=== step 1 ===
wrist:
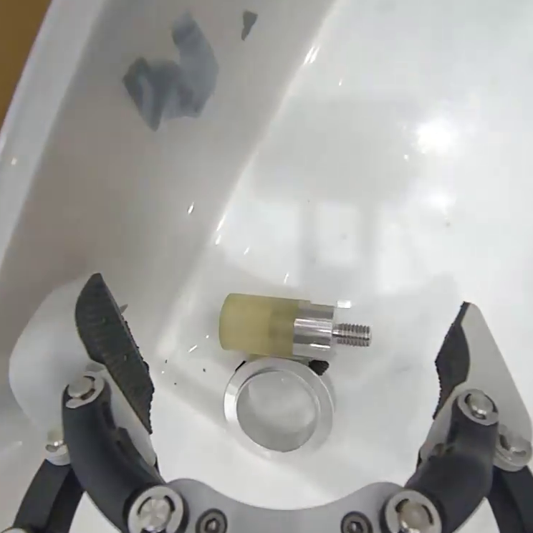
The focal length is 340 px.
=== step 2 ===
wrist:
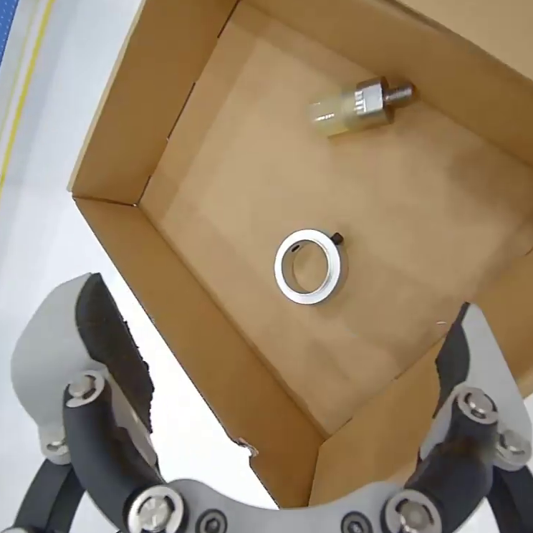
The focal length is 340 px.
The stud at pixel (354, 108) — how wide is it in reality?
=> 2.5 cm
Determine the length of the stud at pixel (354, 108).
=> 6.4 cm
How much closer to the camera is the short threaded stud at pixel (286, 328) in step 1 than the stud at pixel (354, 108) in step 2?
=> 4.4 cm
